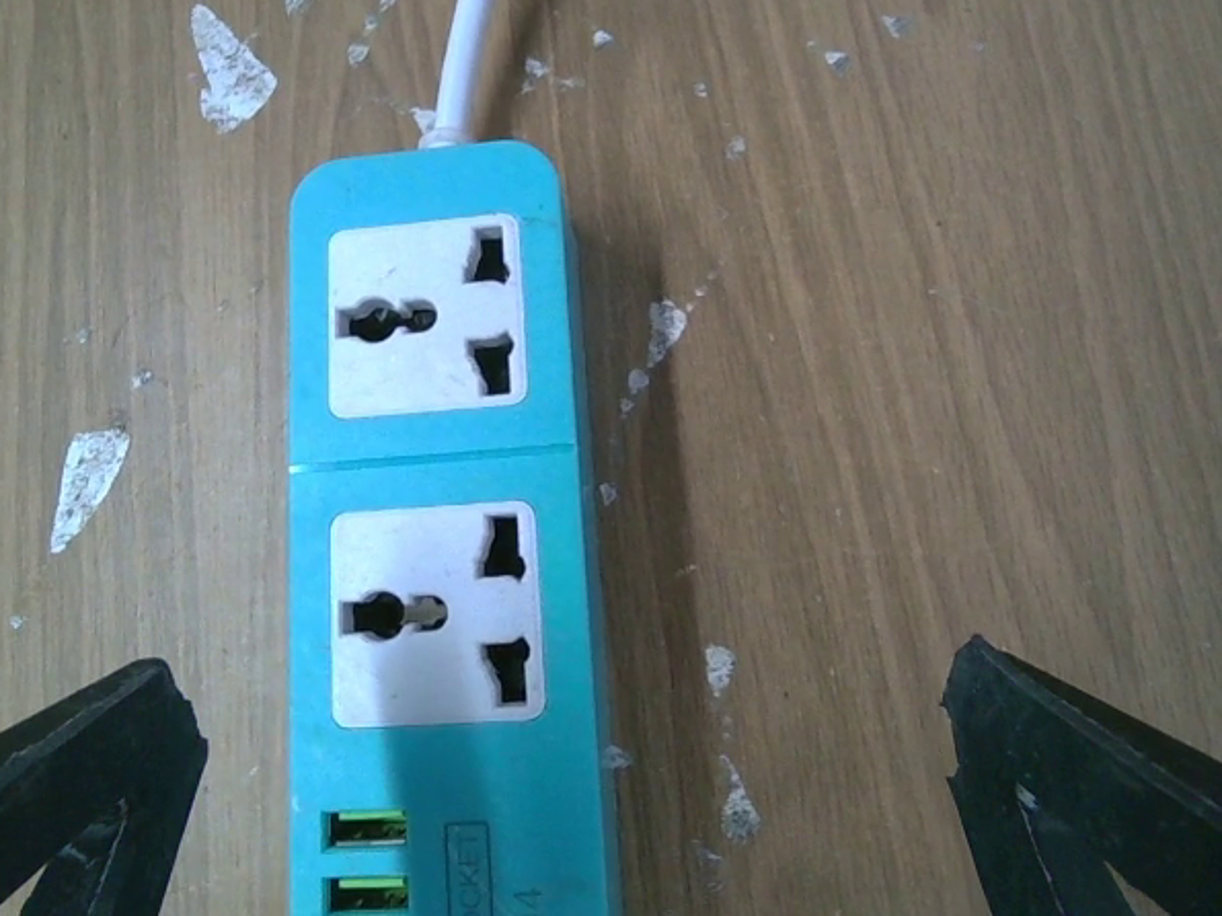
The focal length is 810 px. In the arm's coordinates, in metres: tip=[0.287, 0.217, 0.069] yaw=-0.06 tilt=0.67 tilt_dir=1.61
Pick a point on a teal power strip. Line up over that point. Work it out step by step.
Teal power strip: pixel (452, 793)
Spot straight below the gripper: (586, 678)
Gap right in the image ≈ -0.021 m
Gap up in the image ≈ -0.017 m
Image right, in the arm's axes = (cos(yaw), sin(yaw)) = (cos(-0.06), sin(-0.06)) = (0.998, -0.060)
Image up, in the arm's axes = (-sin(yaw), cos(yaw)) = (0.060, 0.998)
Move = gap right × image right + gap up × image up = -0.021 × (0.998, -0.060) + (-0.017) × (0.060, 0.998) = (-0.022, -0.016) m
New position = tip + move = (0.287, 0.217) + (-0.022, -0.016) = (0.265, 0.201) m
Distance to move = √((-0.022)² + (-0.016)²) = 0.027 m
Lined up already (within 0.02 m)? 0.027 ≥ 0.02, so no
